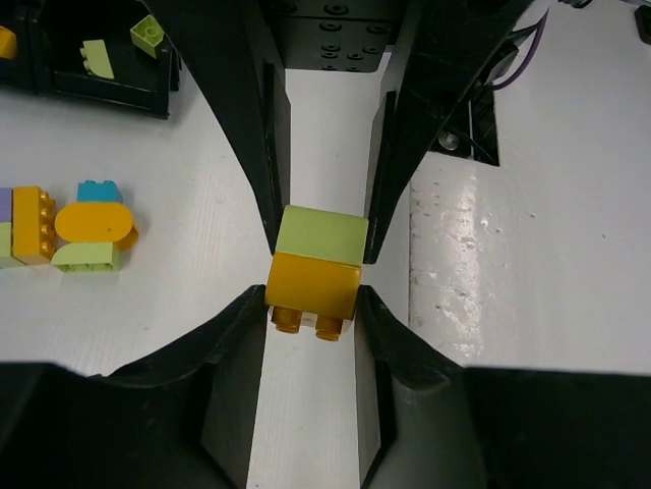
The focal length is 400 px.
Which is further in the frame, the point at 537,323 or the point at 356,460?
the point at 537,323

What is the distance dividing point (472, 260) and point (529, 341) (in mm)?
113

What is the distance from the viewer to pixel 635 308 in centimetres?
50.5

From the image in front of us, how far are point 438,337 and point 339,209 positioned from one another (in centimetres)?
17.7

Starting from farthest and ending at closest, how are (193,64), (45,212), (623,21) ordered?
(623,21) > (45,212) > (193,64)

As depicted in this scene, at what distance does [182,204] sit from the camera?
405 millimetres

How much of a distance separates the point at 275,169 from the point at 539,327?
44.5 centimetres

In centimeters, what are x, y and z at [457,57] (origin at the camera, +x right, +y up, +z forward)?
(3.2, 4.5, 9.3)

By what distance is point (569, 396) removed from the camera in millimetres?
32

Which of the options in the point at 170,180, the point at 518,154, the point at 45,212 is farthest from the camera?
the point at 518,154

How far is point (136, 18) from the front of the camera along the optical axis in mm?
453

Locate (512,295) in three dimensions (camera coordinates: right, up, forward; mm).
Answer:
(225, -53, 466)

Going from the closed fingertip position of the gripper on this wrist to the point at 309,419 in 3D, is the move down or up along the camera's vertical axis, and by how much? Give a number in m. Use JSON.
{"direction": "down", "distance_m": 0.142}

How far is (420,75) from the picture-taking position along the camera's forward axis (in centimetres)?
9.9

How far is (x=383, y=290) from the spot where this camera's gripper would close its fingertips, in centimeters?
29.1

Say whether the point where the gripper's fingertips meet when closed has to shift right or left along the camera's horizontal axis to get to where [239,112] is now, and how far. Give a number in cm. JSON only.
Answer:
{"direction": "left", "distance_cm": 1.7}

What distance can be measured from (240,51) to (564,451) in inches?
3.81

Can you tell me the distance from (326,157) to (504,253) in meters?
0.24

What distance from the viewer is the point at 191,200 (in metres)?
0.41

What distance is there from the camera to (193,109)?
439mm

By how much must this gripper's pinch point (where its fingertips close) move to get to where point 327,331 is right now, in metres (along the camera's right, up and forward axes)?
(0.007, -0.011, -0.014)

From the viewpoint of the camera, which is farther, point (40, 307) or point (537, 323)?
point (537, 323)

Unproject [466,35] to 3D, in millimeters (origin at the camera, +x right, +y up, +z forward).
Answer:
(32, 47, 87)

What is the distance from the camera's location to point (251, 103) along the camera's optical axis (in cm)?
10.8

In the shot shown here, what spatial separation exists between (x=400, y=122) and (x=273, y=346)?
30.9 centimetres

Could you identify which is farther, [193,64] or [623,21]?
[623,21]

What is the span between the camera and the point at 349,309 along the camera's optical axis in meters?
0.13
